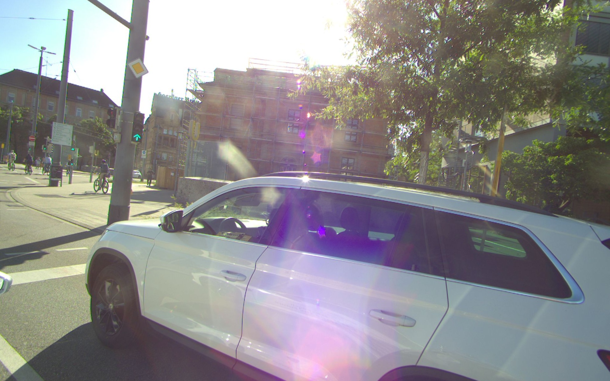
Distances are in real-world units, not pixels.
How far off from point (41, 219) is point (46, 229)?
1.86 meters

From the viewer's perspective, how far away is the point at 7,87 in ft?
216

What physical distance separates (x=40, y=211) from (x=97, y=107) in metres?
82.4

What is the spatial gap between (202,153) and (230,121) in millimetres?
10111

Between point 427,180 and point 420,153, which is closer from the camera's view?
point 427,180

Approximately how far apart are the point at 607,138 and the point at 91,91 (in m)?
98.8

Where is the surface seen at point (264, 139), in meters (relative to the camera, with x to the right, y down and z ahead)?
(-4.20, -5.70, 31.35)

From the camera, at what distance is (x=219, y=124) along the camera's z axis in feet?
109

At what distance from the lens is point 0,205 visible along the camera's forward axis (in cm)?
1064

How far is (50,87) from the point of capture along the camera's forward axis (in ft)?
238

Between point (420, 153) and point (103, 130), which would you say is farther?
point (103, 130)

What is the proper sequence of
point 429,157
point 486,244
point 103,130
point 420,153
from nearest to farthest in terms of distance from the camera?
point 486,244
point 429,157
point 420,153
point 103,130

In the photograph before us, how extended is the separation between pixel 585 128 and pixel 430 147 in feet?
5.65

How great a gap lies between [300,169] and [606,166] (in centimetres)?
2290

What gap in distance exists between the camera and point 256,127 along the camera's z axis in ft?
109

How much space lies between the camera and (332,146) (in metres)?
32.9

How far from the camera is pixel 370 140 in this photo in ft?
108

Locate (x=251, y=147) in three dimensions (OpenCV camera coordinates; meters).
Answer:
(-5.79, -5.30, 33.23)

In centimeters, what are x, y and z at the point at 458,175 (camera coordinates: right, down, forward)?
(1420, -211, 2922)

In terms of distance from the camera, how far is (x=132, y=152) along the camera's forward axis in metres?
8.92

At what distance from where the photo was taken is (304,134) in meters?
32.4

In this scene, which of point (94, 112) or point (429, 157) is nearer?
point (429, 157)

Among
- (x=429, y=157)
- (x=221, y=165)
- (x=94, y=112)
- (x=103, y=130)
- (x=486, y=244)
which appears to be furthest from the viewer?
(x=94, y=112)
